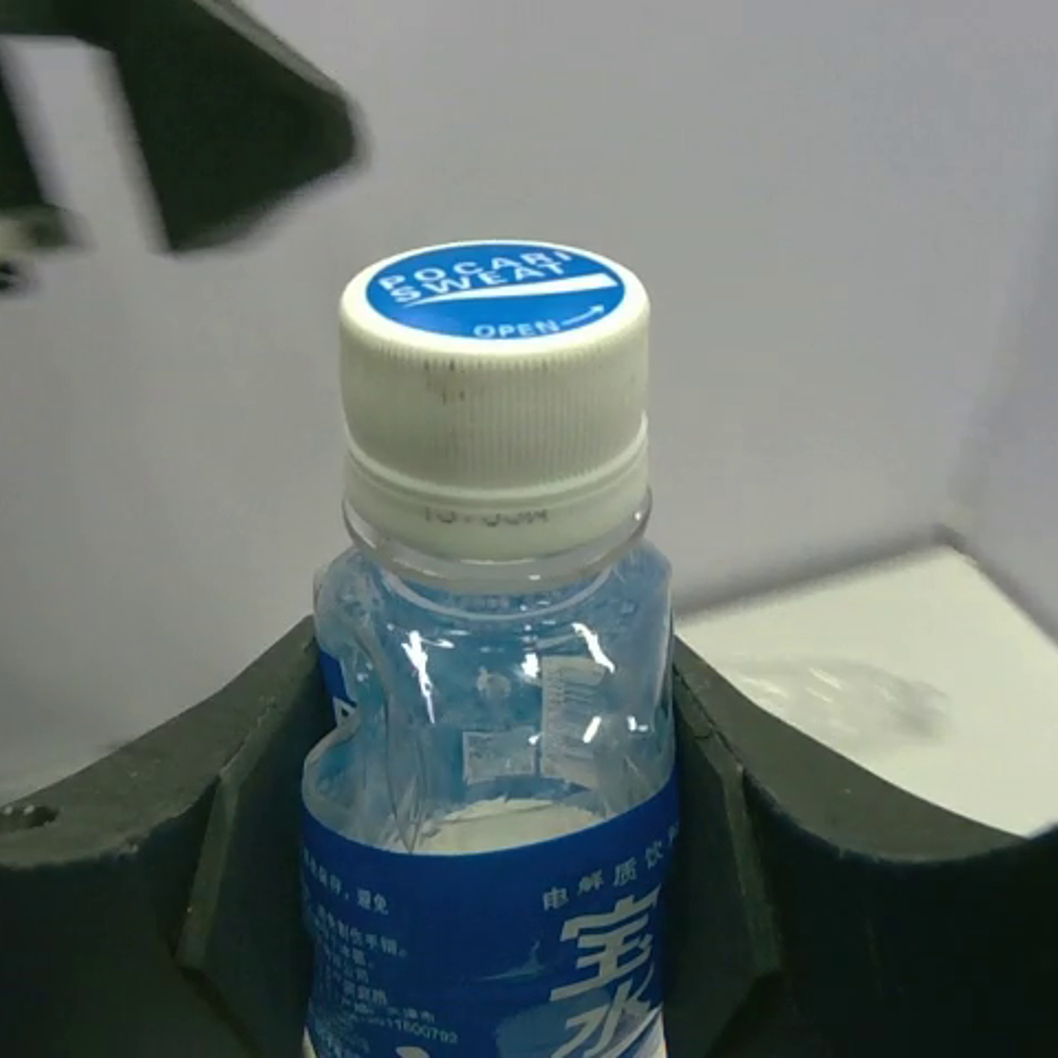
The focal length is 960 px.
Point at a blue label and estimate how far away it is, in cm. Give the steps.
Position in the image: (497, 292)
Opposite edges: (369, 290), (627, 290)
Apparent size = 627 − 369 = 258 px
True size ≈ 2.4 cm
Depth = focal length × true size ÷ apparent size = 960 × 2.4 ÷ 258 = 8.9 cm
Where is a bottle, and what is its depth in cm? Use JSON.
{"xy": [490, 770], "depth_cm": 9.5}
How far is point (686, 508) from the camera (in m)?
0.840
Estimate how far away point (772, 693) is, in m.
0.832
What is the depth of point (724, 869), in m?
0.086
